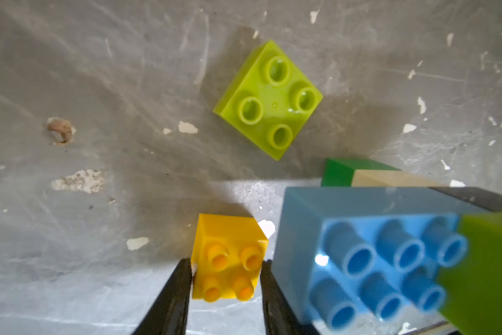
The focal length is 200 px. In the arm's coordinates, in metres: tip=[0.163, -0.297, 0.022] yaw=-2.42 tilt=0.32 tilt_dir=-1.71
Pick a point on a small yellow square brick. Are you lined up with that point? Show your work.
Small yellow square brick: at (229, 232)
Going straight down, the gripper lands at: (223, 272)
Offset right in the picture ≈ 0.004 m
Offset up in the picture ≈ 0.019 m
Picture right, in the arm's axes = (cos(yaw), sin(yaw)) = (cos(-2.42), sin(-2.42)) = (-0.751, -0.661)
Picture up, in the arm's axes = (-sin(yaw), cos(yaw)) = (0.661, -0.751)
Move = offset right * picture right + offset up * picture up = 0.004 * (-0.751, -0.661) + 0.019 * (0.661, -0.751) = (0.010, -0.017) m
Goal = tip + move = (0.163, -0.297) + (0.010, -0.017) = (0.173, -0.314) m
Distance to move = sqrt(0.010^2 + (-0.017)^2) = 0.01972 m
Lined up (within 0.02 m)? 0.01972 < 0.02, so yes
